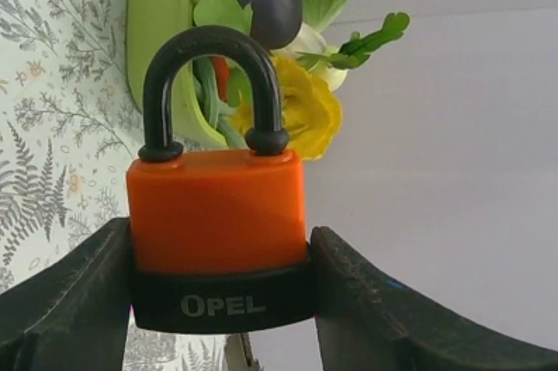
camera range to the green tray at [159, 4]: 47.6 cm
physical length of the orange padlock at [218, 226]: 7.1 cm
the orange padlock at [218, 226] width estimate: 4.1 cm
the orange padlock at [218, 226] range from camera: 12.8 cm
